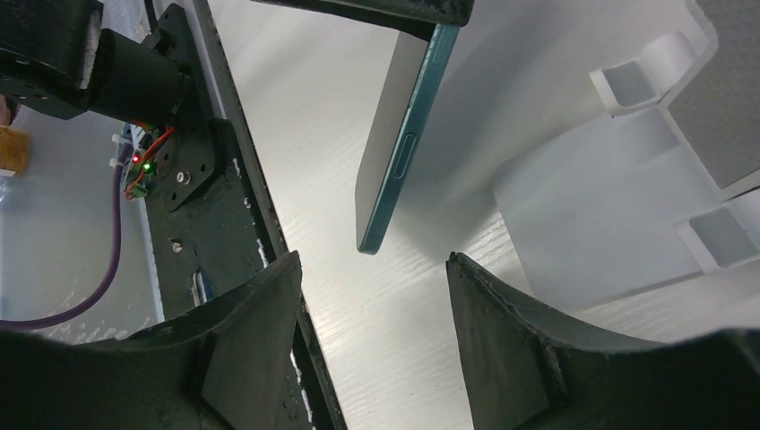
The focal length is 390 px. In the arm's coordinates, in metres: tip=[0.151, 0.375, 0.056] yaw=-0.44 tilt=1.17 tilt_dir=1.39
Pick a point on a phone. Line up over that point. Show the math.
Phone: pixel (420, 55)
Spot straight below the gripper: (428, 268)
Gap right in the image: about 0.035 m (measured parallel to the ground, though from here the point appears left of the landing spot)
Gap up in the image: about 0.060 m
Image right, in the arm's axes = (cos(yaw), sin(yaw)) = (cos(-0.44), sin(-0.44)) = (0.905, -0.426)
Image up, in the arm's axes = (-sin(yaw), cos(yaw)) = (0.426, 0.905)
Move = gap right * image right + gap up * image up = 0.035 * (0.905, -0.426) + 0.060 * (0.426, 0.905) = (0.057, 0.039) m
Goal = tip + move = (0.151, 0.375) + (0.057, 0.039) = (0.208, 0.414) m
Length of the move = sqrt(0.057^2 + 0.039^2) = 0.069 m
Lined up before moving (within 0.02 m)? 0.069 >= 0.02, so no
